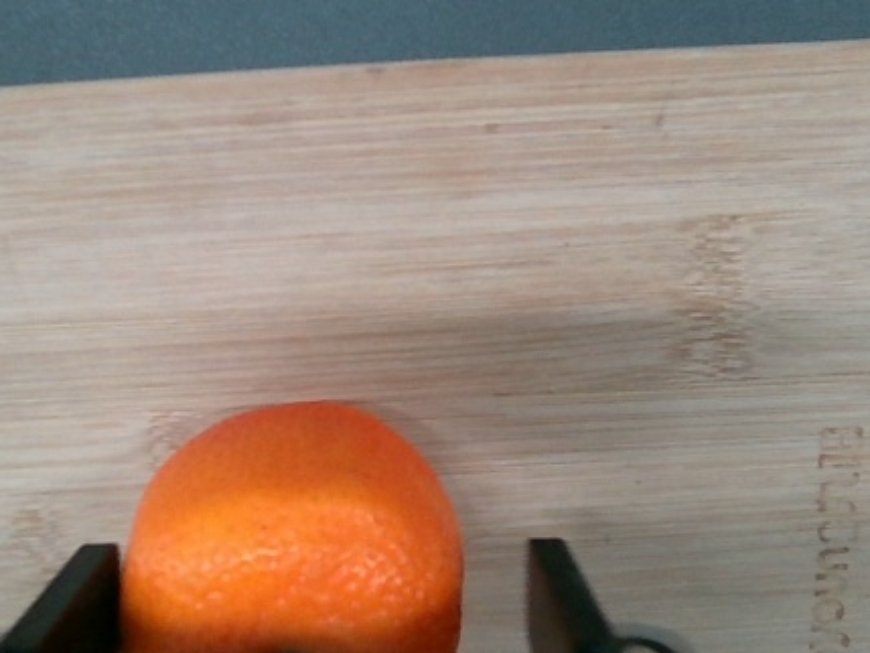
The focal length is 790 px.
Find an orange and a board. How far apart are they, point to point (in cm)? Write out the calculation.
Orange: at (291, 587), depth ~ 12.6 cm
Board: at (576, 256), depth ~ 17.1 cm
Offset in the image plane ~ 8.0 cm
Depth offset = 17.1 - 12.6 = 4.5 cm
Straight-line distance = sqrt(offset in the image plane**2 + depth offset**2) = sqrt(8.0**2 + 4.5**2) = 9.2 cm
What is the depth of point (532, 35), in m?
0.173
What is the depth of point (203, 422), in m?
0.179
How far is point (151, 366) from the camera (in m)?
0.177
